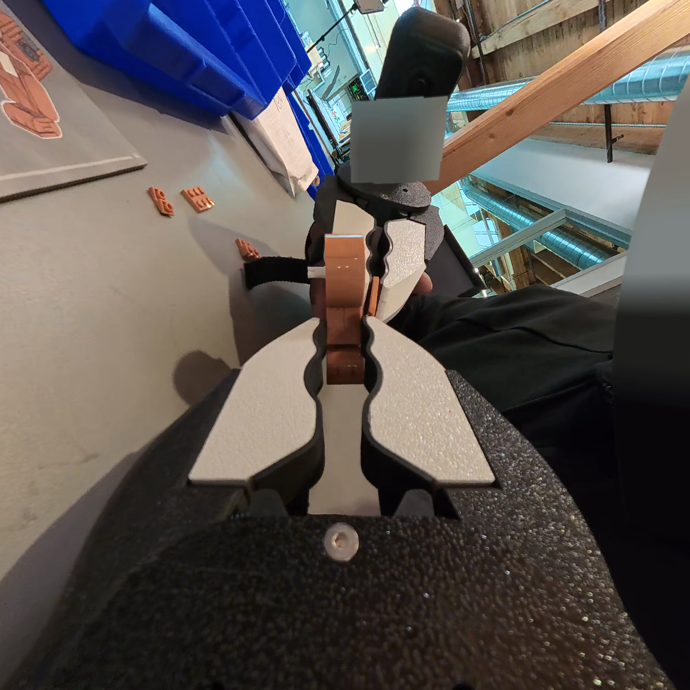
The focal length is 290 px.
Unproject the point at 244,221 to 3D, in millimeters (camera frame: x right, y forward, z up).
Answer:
(-93, 269, 114)

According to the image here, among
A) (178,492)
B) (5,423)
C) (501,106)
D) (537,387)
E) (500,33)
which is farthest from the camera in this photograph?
(500,33)

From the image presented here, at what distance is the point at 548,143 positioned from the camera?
3803 millimetres

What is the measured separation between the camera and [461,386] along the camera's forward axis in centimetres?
8.8

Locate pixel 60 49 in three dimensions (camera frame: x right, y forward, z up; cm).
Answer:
(-16.0, 16.2, 16.6)

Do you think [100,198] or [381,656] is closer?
[381,656]

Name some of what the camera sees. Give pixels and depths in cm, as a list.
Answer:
- grey counter (93, 336): 11.1 cm
- black strap (276, 270): 21.8 cm
- brown brick assembly (343, 284): 11.9 cm

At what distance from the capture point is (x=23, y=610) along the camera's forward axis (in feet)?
0.230

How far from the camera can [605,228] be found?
240.4 centimetres

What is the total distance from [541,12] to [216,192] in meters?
4.875

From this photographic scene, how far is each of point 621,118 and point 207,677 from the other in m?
4.750

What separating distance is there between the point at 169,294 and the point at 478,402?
15.4 centimetres

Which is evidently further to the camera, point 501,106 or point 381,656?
point 501,106

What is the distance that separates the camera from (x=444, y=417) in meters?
0.077

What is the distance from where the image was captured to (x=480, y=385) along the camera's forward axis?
316 mm

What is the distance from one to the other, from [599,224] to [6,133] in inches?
134.16

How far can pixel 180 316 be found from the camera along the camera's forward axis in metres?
0.153

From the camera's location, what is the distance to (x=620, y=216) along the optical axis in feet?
7.669
